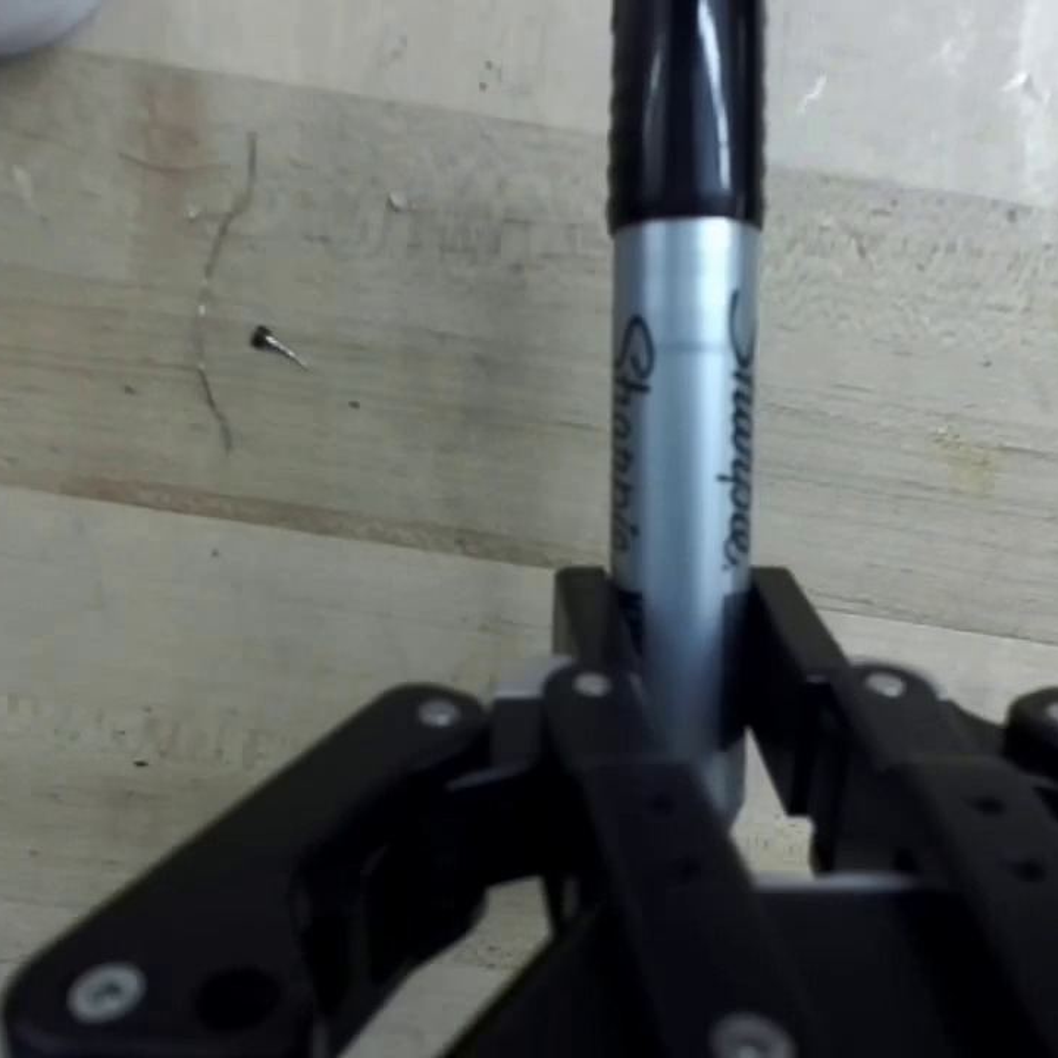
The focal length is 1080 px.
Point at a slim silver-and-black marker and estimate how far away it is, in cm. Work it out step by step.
Pixel: (663, 254)
Edge pixels: (613, 405), (751, 408)
Size in pixels = √((751 − 613)² + (408 − 405)²) = 138 px
Physical size ≈ 2.0 cm
Distance from the camera = focal length × physical size ÷ size in pixels = 1080 × 2.0 ÷ 138 = 15.7 cm
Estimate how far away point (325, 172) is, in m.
0.226
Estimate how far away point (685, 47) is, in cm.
14.7
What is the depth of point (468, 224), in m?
0.227
